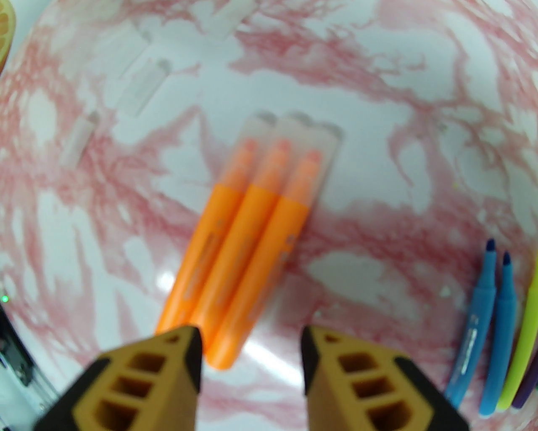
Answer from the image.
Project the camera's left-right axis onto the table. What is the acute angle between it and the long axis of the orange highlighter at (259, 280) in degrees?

66 deg

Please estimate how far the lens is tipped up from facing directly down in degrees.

10 deg

